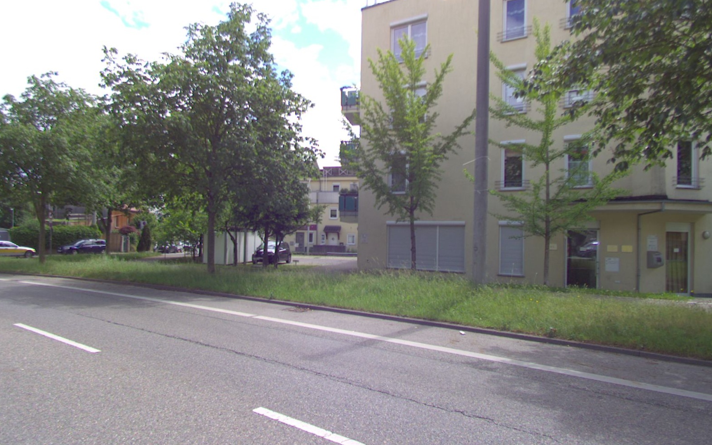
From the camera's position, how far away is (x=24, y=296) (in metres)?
11.1

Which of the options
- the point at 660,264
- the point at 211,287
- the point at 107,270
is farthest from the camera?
the point at 107,270

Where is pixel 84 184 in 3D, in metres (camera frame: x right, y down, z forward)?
(-12.00, -1.64, 19.16)

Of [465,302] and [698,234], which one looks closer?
[465,302]

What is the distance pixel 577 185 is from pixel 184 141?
39.3ft

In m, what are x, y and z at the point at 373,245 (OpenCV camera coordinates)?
(0.77, 1.04, 20.74)

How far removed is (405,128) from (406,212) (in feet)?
11.1

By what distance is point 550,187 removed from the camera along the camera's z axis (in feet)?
45.8

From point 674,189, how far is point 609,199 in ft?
16.0

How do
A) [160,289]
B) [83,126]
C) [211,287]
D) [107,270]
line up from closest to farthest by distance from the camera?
[211,287] → [160,289] → [107,270] → [83,126]

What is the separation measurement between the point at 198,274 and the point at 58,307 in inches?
239

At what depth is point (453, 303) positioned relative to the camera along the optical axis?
30.8 ft

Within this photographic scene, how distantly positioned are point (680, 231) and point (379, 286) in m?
11.9

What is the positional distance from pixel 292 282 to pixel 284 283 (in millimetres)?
222

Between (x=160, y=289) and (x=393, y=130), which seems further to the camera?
(x=393, y=130)

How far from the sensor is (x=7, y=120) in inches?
759

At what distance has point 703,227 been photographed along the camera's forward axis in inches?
647

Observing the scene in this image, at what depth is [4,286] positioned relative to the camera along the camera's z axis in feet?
45.3

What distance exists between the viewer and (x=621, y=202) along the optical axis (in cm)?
1489

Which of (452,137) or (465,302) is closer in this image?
(465,302)

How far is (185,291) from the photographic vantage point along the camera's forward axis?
1276 centimetres

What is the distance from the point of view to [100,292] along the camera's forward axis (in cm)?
1222

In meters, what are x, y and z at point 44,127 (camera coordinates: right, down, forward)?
(-14.89, -4.40, 20.62)
